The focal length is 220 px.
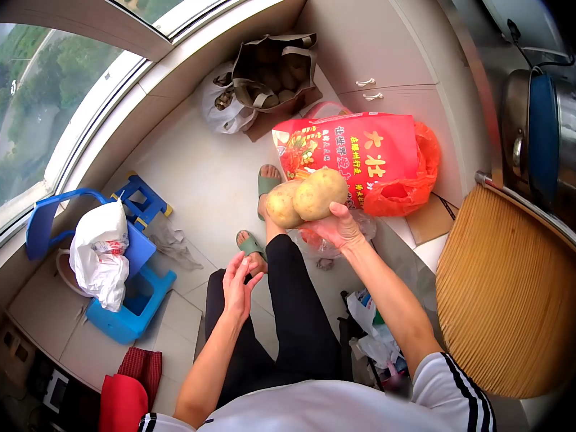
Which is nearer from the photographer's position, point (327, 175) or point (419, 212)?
point (327, 175)

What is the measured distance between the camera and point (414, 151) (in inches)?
16.59

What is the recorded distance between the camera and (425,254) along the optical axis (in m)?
0.503

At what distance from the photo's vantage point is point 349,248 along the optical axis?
41.0 centimetres

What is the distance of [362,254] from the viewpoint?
39.5 centimetres

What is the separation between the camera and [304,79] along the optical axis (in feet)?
2.243

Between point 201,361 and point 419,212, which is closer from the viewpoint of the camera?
point 201,361

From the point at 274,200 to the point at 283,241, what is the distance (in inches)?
13.94

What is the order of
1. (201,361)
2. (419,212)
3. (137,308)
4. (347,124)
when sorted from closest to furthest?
1. (201,361)
2. (347,124)
3. (419,212)
4. (137,308)

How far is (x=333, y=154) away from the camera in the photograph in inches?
20.86

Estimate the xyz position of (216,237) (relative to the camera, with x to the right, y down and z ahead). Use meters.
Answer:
(-0.360, 0.108, 1.072)

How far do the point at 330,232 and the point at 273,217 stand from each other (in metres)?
0.115

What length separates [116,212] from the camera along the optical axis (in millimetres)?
587

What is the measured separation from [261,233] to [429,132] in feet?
2.731

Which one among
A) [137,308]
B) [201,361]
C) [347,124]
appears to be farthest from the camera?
[137,308]

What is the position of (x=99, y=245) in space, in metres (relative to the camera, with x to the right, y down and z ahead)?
(-0.653, 0.112, 0.557)

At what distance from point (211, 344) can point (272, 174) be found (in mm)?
727

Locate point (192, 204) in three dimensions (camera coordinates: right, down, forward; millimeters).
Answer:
(-460, -52, 992)

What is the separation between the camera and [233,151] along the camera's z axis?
3.012 feet

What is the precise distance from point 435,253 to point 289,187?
433mm

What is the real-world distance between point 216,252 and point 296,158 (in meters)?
0.750

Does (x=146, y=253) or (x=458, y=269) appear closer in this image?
(x=458, y=269)

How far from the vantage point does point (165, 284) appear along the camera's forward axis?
107.5 cm
